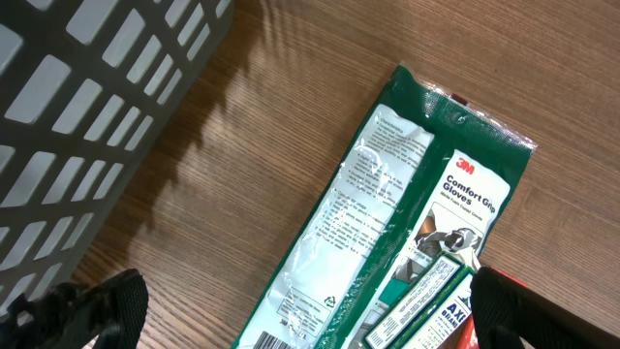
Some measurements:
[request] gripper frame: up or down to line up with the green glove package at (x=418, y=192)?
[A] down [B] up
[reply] A
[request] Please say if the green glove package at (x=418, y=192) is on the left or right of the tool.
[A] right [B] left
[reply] A
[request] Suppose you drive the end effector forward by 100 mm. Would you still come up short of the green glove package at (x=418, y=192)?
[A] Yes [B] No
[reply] A
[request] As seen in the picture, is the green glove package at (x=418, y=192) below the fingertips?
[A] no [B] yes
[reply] A
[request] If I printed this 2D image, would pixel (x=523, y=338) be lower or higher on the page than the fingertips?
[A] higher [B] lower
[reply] B
